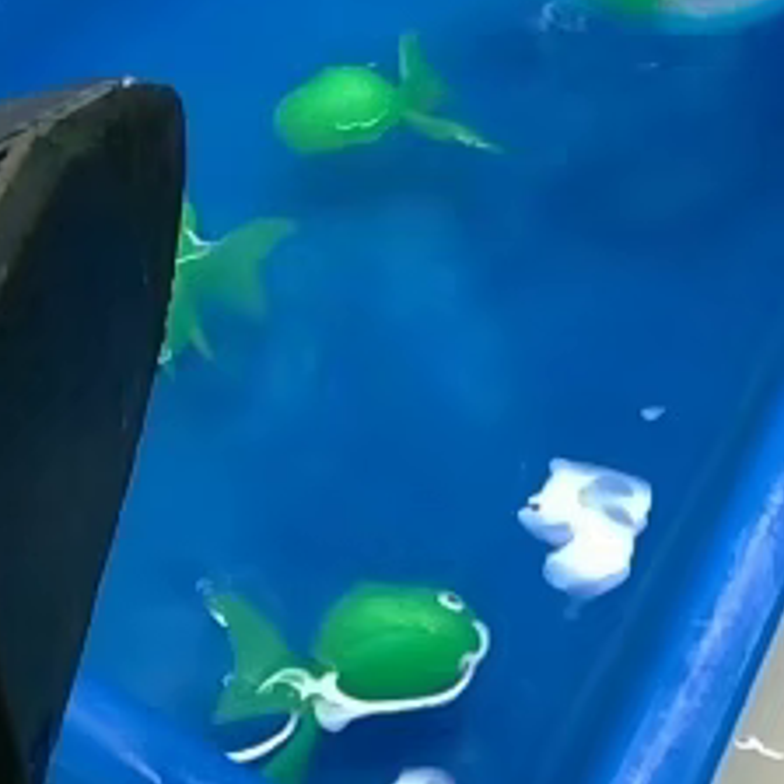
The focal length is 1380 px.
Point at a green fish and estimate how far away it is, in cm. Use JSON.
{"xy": [400, 649], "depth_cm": 19.5}
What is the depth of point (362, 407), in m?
0.23
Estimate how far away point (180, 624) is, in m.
0.20
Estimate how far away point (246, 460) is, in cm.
21.8
